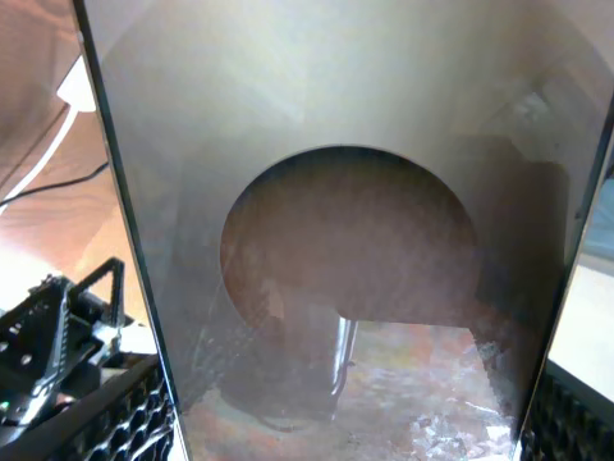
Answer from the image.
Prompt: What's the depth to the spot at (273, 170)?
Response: about 2.8 inches

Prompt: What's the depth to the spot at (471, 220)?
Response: about 2.8 inches

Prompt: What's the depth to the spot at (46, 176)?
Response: about 23.9 inches

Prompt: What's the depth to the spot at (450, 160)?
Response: about 2.6 inches

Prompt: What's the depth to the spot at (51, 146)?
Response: about 22.3 inches

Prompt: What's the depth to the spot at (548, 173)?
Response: about 2.5 inches

